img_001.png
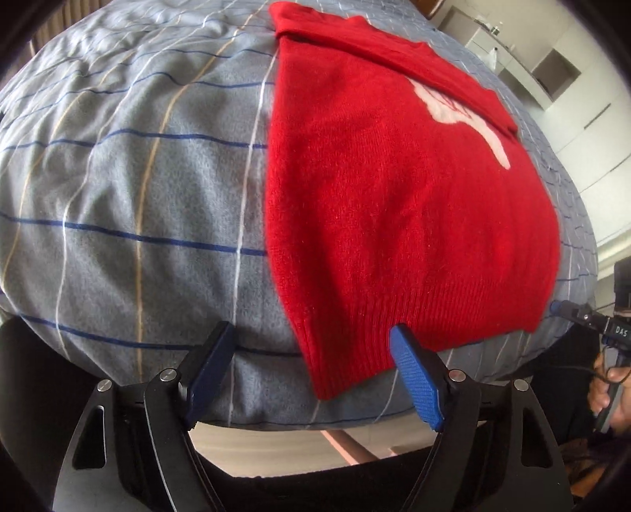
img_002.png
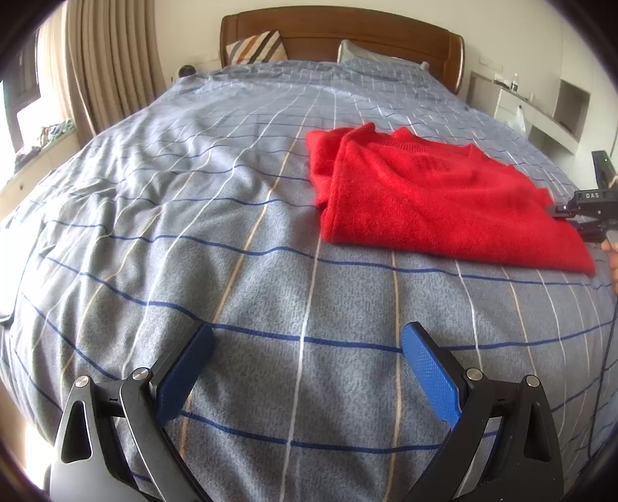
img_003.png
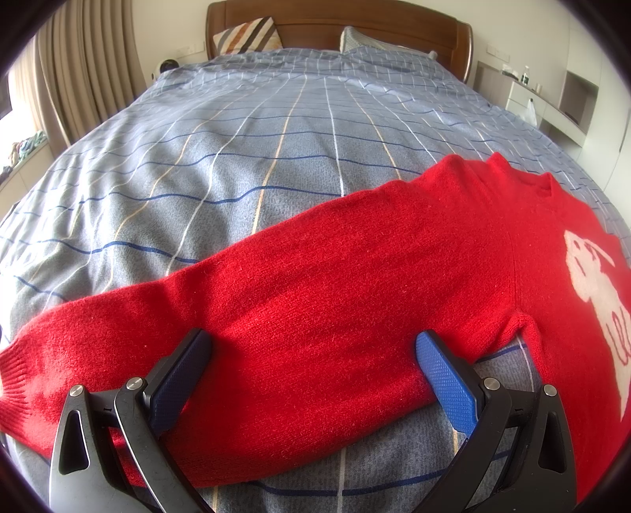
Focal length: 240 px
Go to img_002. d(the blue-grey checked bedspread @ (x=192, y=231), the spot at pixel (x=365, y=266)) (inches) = 5
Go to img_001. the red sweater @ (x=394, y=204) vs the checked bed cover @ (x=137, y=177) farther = red sweater
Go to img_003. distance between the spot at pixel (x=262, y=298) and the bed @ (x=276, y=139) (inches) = 6
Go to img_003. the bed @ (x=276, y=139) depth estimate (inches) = 8
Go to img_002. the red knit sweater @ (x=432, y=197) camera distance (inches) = 6
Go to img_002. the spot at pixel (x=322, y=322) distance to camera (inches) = 4
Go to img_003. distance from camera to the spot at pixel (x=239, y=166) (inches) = 6
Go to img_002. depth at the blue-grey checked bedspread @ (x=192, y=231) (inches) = 6
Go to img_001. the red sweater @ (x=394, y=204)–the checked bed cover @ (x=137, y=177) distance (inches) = 5
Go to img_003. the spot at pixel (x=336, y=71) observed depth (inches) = 28
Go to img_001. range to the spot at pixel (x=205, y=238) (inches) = 4
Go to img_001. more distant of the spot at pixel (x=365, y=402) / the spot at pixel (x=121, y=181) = spot at pixel (x=365, y=402)
